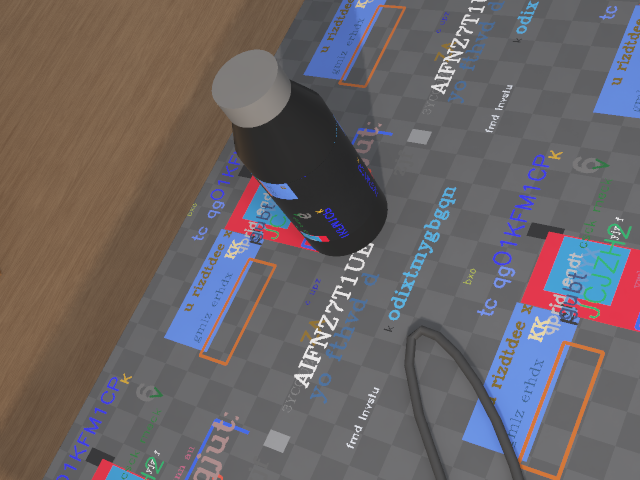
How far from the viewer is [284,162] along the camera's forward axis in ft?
1.318

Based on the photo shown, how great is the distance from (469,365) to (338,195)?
0.309ft

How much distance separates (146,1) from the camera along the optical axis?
2008 millimetres

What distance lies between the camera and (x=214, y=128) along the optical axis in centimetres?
173.4

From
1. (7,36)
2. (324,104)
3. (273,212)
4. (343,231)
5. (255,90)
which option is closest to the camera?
(255,90)

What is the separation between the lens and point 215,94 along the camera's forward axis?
39.1 centimetres

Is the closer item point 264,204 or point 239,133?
point 239,133

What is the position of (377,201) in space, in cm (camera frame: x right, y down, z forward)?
(2.7, -1.8, 45.5)

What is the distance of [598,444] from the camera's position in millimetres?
371

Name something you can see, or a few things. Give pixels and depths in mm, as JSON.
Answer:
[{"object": "bottle", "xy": [300, 154], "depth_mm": 401}]

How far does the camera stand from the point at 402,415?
0.410 meters

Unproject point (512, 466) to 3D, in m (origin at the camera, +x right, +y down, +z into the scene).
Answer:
(0.075, 0.089, 0.375)

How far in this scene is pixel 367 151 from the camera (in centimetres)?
49.1

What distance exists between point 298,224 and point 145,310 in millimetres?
104

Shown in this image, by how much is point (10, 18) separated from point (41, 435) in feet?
3.514

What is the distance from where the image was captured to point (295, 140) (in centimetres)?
39.8

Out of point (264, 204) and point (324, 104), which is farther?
point (264, 204)

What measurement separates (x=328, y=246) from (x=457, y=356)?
0.087 m
